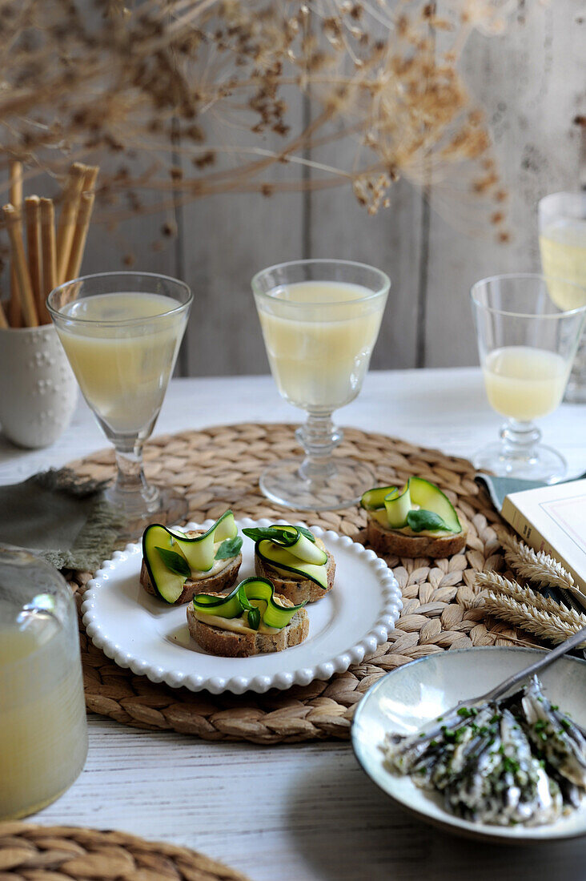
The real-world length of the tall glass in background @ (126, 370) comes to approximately 18.6 cm.
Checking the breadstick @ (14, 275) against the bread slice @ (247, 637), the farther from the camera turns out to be the breadstick.
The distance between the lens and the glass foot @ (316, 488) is 110.7 cm.
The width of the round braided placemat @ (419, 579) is 29.4 cm.
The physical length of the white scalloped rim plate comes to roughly 19.6 cm.
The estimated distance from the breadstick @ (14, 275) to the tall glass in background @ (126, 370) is 15.4 cm.
